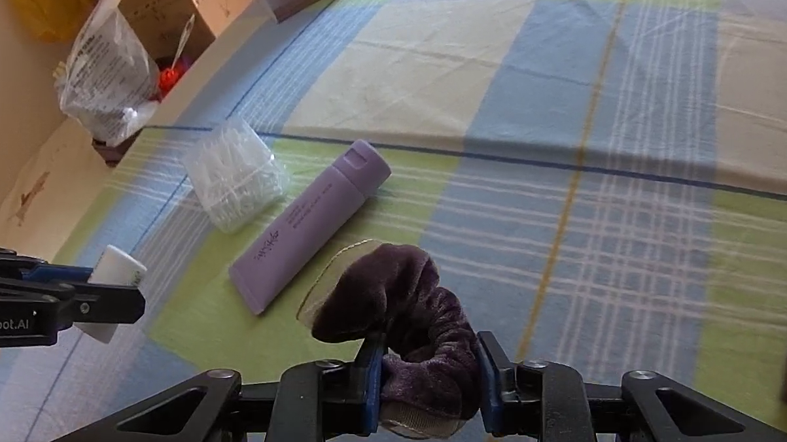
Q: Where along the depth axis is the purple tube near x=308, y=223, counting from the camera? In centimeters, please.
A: 26.3 cm
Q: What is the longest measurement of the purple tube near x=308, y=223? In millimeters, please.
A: 112 mm
